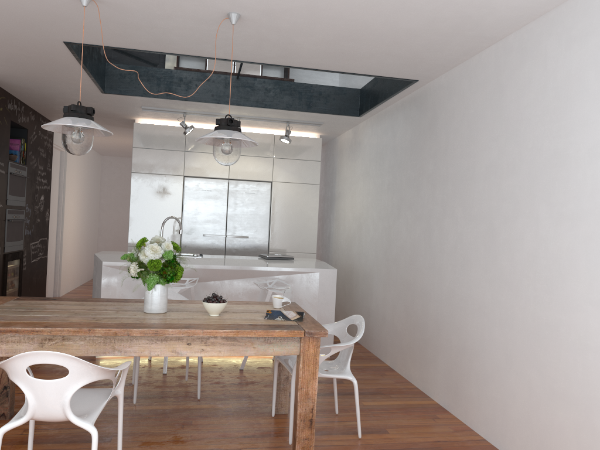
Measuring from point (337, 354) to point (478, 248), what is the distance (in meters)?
2.25

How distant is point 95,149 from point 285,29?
7525 millimetres

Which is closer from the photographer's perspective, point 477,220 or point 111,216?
point 477,220

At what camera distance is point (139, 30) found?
343 centimetres

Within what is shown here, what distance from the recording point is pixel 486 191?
133 inches

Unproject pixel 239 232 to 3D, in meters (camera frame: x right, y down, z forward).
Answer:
(-0.78, 0.09, 6.70)

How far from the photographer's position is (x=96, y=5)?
3.05m

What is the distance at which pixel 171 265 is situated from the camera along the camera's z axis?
2.99 m

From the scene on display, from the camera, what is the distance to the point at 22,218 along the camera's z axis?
600cm

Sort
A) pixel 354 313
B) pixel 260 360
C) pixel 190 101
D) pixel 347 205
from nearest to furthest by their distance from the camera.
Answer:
pixel 260 360 < pixel 190 101 < pixel 354 313 < pixel 347 205

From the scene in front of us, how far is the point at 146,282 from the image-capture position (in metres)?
2.89

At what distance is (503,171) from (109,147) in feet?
26.0

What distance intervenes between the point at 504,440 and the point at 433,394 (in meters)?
0.93

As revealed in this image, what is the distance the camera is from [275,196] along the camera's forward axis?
6779mm

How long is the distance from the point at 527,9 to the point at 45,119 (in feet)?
19.6

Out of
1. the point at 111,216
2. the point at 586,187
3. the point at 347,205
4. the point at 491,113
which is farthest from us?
the point at 111,216

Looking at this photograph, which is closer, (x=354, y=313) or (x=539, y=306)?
(x=539, y=306)

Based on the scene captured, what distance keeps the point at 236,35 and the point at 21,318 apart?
2142 mm

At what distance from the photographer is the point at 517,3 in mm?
2758

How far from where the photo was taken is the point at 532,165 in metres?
2.91

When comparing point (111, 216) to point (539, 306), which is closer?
point (539, 306)

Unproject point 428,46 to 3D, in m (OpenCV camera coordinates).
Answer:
(0.86, -1.19, 3.46)

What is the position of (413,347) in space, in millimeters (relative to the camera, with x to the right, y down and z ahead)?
(952, 1020, 4340)
